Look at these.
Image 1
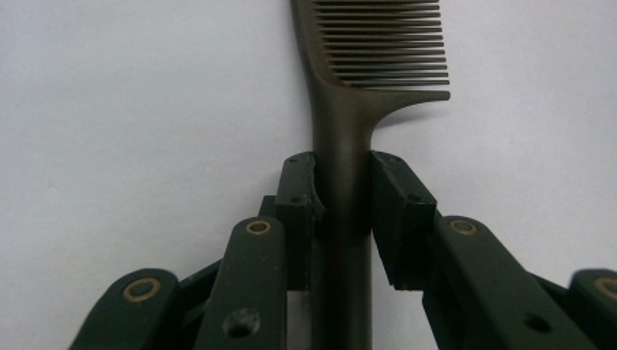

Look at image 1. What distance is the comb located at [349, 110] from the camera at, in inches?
3.6
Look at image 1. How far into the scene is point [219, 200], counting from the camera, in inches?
4.3
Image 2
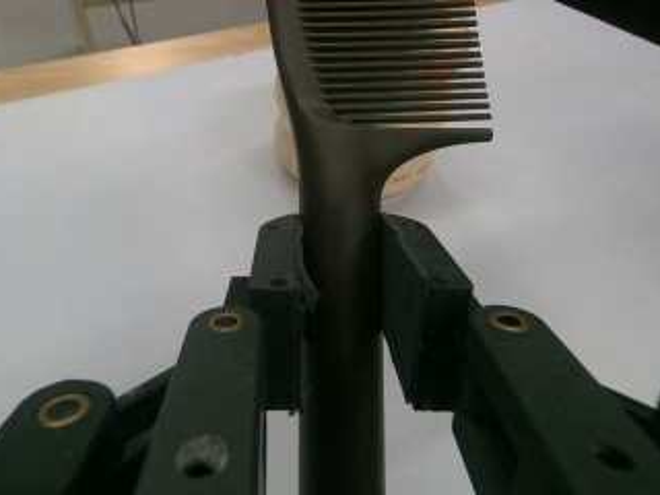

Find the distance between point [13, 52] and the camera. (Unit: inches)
69.5
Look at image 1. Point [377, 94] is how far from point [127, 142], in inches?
3.3
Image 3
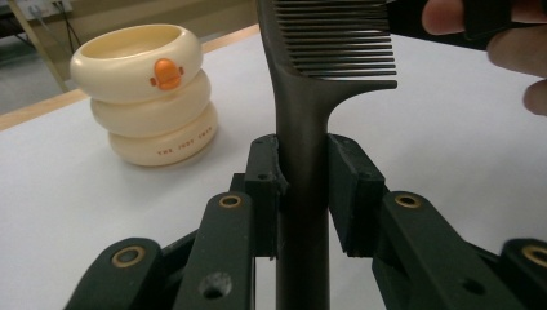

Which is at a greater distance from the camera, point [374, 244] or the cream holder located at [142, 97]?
cream holder located at [142, 97]
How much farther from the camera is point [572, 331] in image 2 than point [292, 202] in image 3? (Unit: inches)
5.5
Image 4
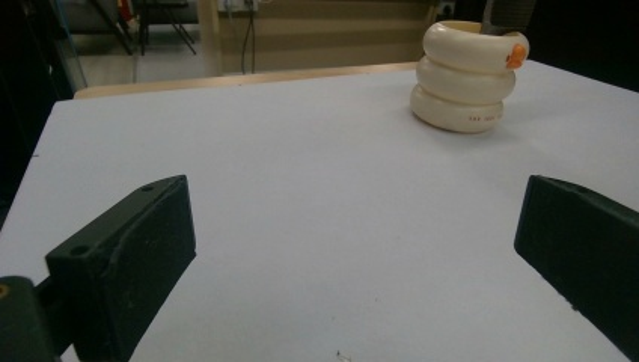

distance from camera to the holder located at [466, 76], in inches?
12.6
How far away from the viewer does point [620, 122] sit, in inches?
16.5
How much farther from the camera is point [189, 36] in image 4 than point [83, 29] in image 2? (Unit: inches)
71.9
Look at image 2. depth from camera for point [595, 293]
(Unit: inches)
9.8
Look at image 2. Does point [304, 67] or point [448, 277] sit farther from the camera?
point [304, 67]
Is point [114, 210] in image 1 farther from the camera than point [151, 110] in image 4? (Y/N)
N
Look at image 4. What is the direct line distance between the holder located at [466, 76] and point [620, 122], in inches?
10.3
